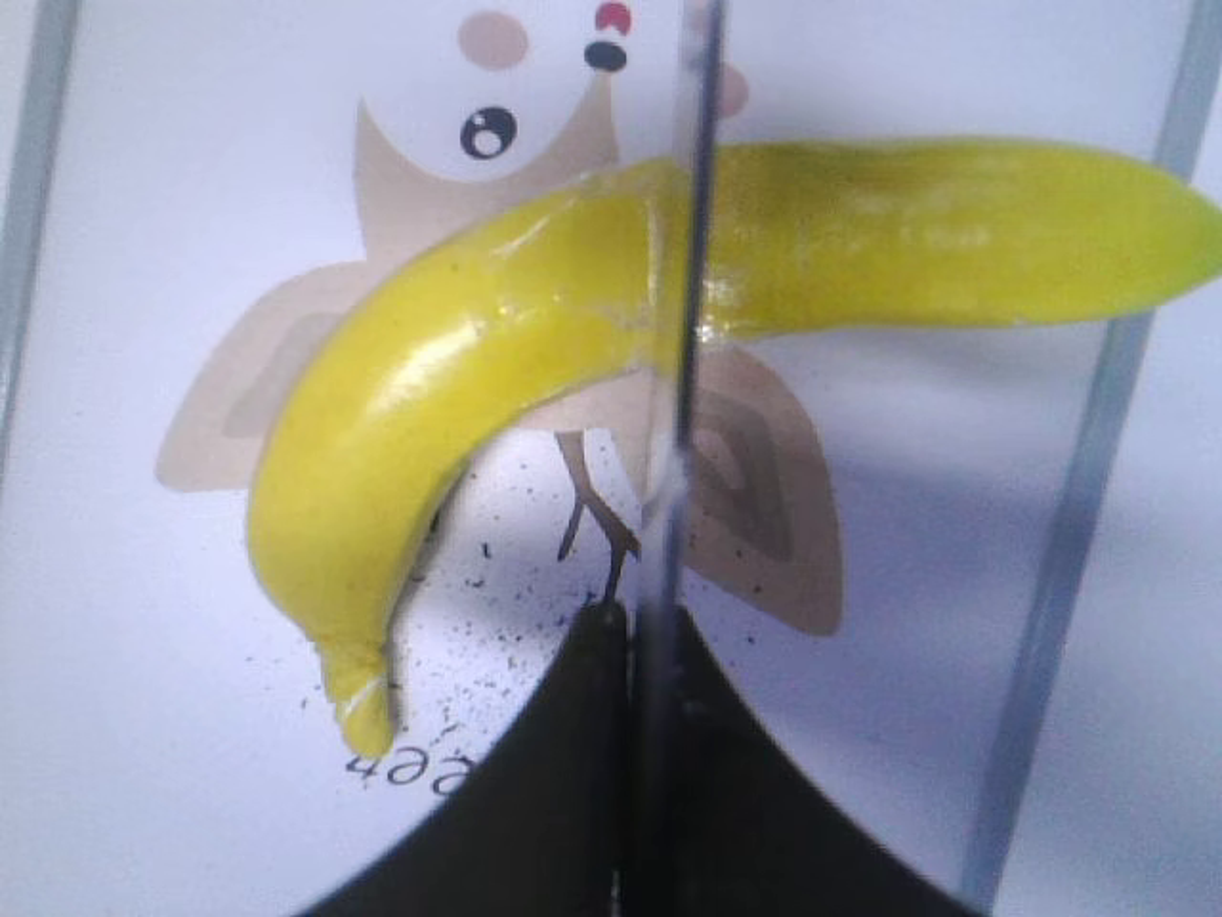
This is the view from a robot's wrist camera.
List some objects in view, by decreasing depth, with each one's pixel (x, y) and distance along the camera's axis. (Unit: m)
- white cutting board: [168, 744], 0.196 m
- yellow banana: [550, 297], 0.152 m

